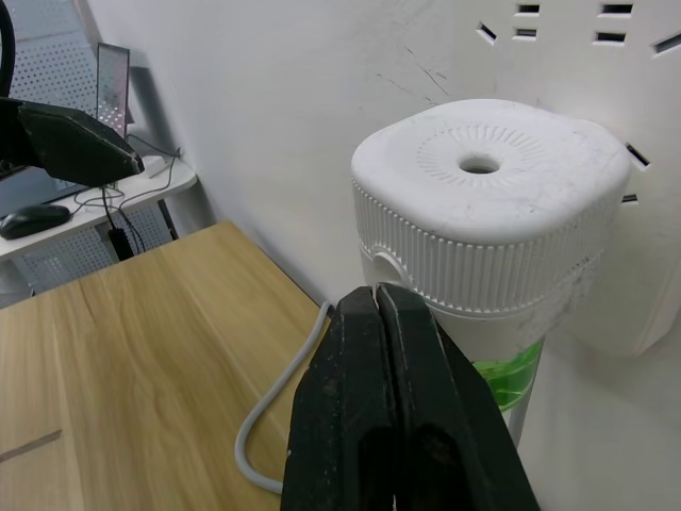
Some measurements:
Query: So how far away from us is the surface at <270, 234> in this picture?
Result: 56.6 cm
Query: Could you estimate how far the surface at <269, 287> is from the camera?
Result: 50.1 cm
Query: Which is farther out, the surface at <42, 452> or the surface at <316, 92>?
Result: the surface at <42, 452>
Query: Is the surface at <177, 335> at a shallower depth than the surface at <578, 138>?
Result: no
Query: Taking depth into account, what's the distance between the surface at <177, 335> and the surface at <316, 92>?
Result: 30.5 cm
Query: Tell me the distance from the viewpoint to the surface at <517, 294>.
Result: 8.5 cm
